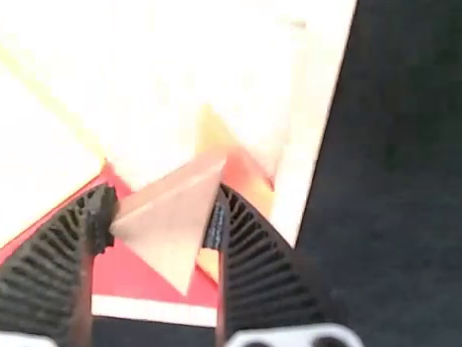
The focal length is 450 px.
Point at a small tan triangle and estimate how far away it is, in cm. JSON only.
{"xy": [162, 221], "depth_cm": 11.8}
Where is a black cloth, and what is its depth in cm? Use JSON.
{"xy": [400, 229], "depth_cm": 14.9}
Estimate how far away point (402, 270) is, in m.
0.157
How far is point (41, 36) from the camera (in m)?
0.128
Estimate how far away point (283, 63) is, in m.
0.126
